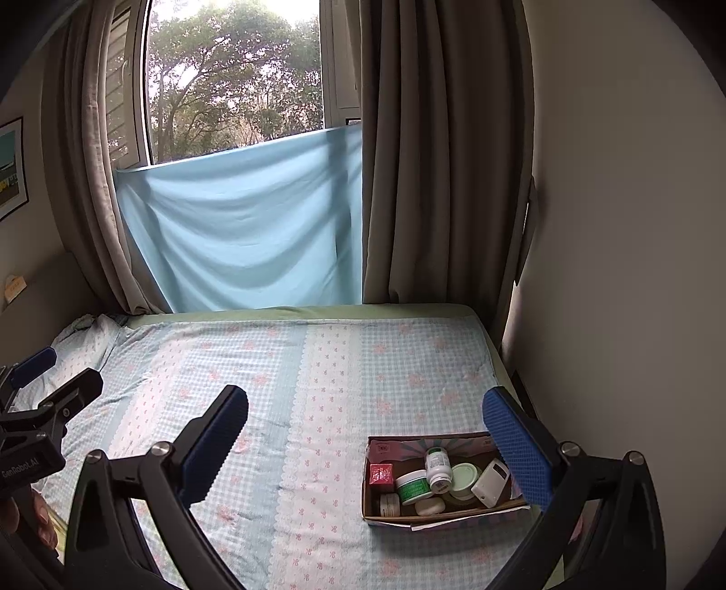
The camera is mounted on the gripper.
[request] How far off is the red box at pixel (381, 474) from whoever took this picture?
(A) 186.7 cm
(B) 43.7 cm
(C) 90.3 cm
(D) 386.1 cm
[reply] B
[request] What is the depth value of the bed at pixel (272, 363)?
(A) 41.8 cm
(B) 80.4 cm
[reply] B
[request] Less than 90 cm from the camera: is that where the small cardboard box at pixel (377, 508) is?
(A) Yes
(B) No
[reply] A
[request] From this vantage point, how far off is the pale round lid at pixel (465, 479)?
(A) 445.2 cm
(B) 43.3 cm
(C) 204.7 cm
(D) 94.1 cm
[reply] B
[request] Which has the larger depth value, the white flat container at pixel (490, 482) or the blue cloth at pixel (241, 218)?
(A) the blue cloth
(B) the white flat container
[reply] A
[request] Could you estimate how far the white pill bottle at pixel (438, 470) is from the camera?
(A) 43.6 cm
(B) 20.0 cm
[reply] A
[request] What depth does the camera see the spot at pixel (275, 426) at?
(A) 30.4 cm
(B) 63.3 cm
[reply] B
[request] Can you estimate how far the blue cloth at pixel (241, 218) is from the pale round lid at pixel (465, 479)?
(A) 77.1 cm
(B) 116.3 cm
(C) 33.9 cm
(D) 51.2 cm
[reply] B
